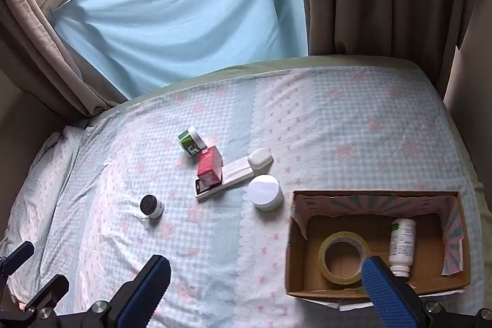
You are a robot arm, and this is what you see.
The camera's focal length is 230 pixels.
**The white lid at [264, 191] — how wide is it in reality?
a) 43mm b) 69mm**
b)

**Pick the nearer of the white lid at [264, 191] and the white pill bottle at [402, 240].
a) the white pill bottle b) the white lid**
a)

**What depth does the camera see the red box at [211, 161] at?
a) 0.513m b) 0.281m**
a)

